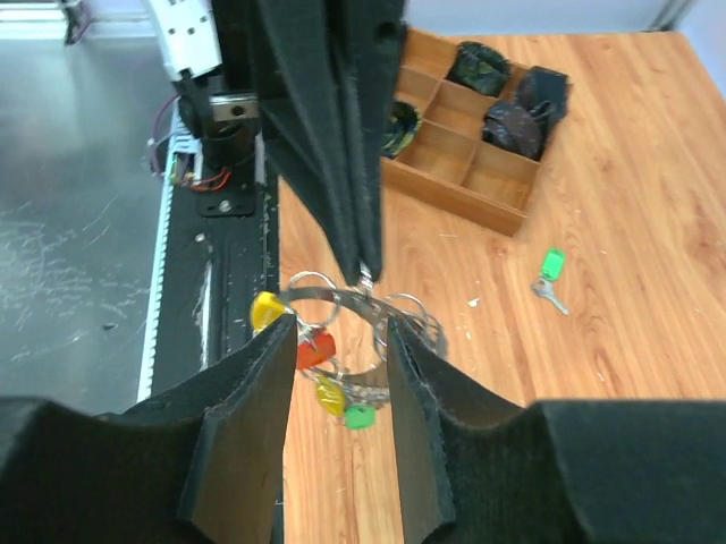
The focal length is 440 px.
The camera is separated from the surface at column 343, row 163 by 148 millimeters.
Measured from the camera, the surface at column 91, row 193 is 563 millimeters away.
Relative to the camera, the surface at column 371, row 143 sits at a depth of 147 millimeters.
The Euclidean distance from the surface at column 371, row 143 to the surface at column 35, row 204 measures 578 millimeters.
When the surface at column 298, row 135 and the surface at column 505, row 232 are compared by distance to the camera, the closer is the surface at column 298, row 135.
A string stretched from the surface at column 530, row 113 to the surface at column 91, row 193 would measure 572 millimeters.
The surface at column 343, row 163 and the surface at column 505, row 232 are 454 millimeters apart.
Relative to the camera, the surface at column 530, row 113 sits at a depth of 559 millimeters.
